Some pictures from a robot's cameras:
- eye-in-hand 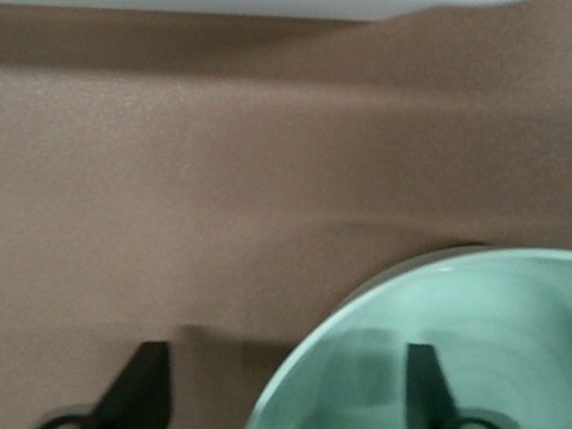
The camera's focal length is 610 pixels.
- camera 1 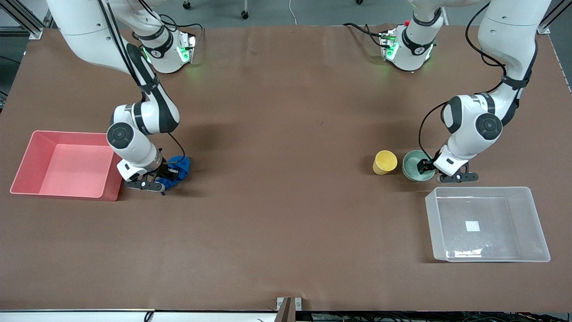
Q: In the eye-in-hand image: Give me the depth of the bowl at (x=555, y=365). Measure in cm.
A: 16.2
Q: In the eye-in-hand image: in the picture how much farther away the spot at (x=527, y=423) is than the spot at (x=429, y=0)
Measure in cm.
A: 10.7
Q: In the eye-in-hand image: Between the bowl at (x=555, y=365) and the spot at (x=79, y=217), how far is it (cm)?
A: 13.3
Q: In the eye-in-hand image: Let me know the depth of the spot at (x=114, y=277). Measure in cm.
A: 16.7
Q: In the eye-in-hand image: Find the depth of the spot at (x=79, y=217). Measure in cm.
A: 16.4
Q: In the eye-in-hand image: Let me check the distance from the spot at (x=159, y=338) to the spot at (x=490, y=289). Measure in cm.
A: 8.9
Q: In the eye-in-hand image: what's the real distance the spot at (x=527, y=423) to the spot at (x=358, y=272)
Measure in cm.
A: 6.2
